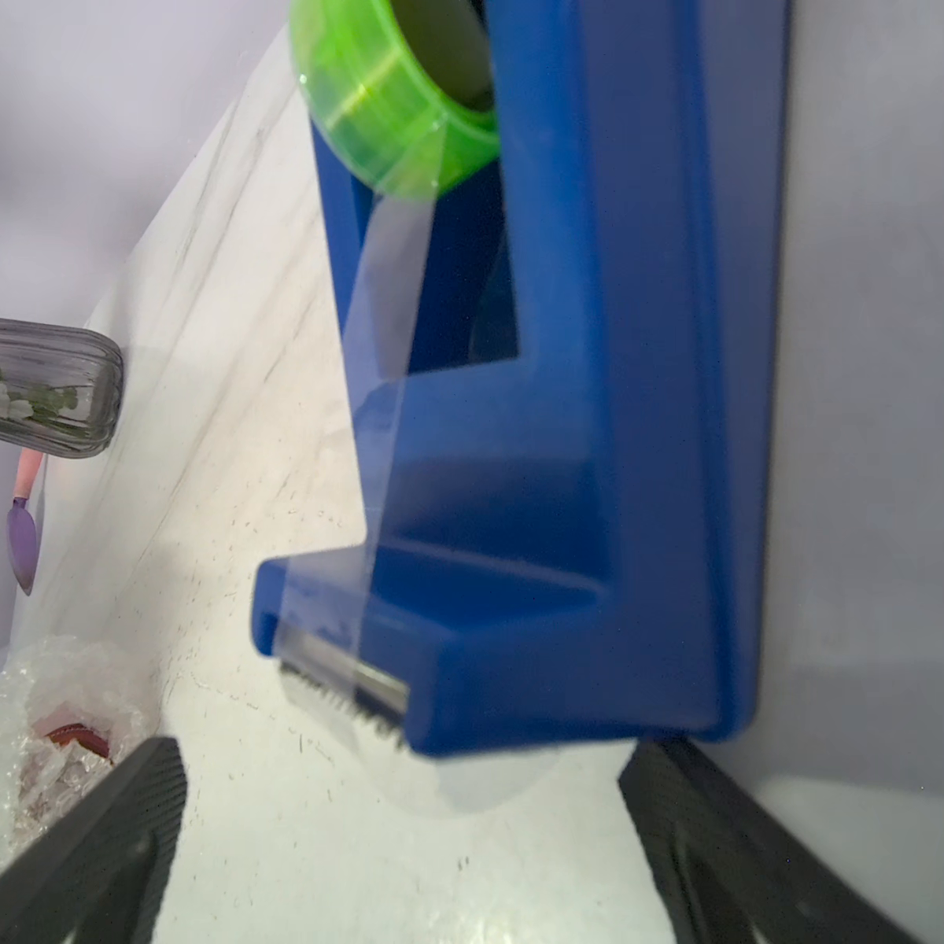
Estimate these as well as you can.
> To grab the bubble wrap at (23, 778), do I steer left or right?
left
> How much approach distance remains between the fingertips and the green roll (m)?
about 0.024 m
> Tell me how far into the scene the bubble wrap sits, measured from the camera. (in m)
about 0.249 m
